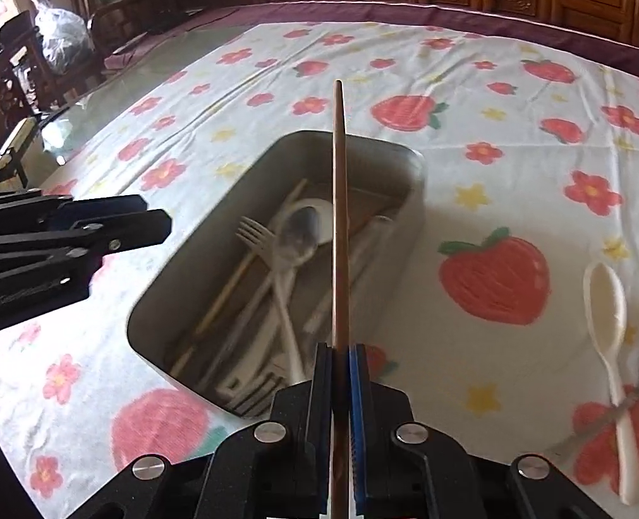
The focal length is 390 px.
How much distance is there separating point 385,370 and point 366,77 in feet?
1.28

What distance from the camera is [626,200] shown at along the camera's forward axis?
0.869ft

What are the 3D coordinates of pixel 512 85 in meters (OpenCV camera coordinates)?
(0.237, -0.218, 0.407)

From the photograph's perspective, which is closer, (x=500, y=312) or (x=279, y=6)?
(x=500, y=312)

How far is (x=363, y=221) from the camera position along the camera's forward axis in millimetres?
296

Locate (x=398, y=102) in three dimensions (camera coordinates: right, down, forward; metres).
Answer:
(0.088, -0.178, 0.410)

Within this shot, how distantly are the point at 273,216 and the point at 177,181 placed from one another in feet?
0.46

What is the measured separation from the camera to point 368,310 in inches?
8.58

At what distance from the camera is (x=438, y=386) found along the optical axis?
20.8 centimetres

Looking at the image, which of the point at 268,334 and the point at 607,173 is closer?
the point at 268,334

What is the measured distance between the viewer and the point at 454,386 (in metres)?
0.21

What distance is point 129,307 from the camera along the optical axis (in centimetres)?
28.8

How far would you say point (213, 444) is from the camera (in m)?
0.21

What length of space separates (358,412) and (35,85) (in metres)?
1.83

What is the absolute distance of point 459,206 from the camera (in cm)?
29.3

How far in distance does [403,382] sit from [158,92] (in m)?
0.60

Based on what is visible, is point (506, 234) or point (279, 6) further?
point (279, 6)

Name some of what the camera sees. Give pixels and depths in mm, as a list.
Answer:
- white spoon (608, 316): 199 mm
- brown chopstick (339, 214): 148 mm
- tray (406, 164): 269 mm
